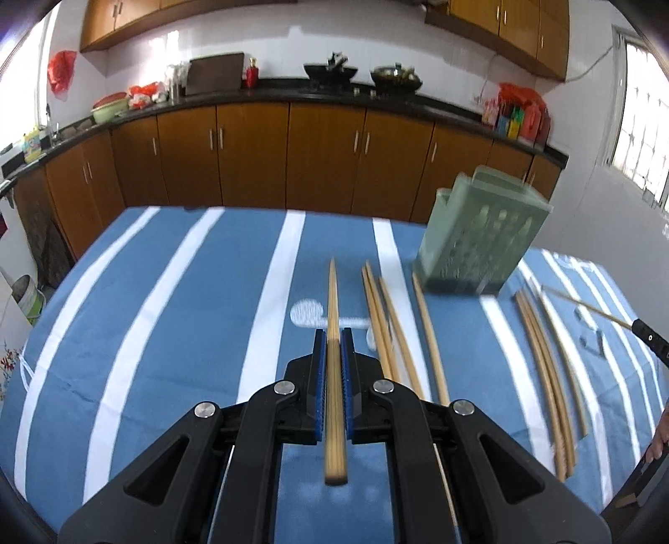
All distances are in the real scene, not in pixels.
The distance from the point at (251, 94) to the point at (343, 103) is 0.46 meters.
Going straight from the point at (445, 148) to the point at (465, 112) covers 0.72 meters.
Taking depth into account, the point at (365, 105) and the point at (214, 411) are 1.34 meters apart.
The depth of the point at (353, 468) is 0.14 meters.
